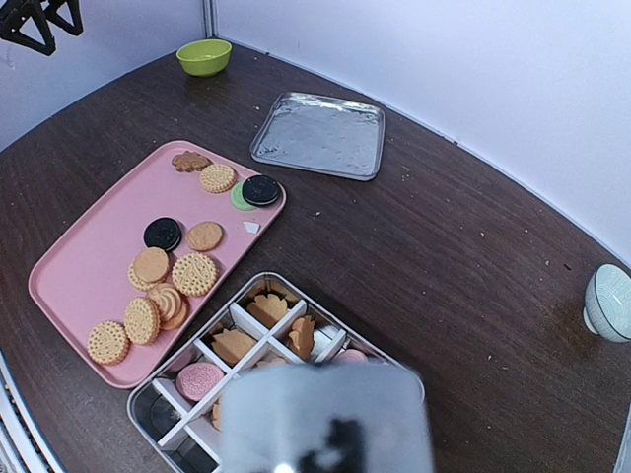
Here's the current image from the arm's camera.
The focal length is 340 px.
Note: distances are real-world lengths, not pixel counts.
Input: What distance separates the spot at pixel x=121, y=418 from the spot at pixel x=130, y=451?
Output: 3.4 centimeters
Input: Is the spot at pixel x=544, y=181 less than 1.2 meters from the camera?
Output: yes
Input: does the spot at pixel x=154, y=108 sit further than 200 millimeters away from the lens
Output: yes
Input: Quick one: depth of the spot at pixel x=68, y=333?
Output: 28.0 centimeters
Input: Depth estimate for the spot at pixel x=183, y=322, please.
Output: 30.5 centimeters
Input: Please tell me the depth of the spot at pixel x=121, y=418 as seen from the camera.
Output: 24.6 centimeters
